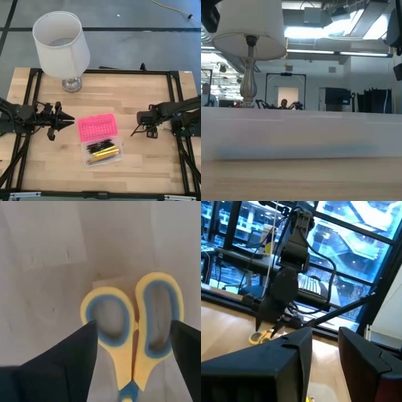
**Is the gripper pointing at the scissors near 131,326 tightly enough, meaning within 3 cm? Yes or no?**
Yes.

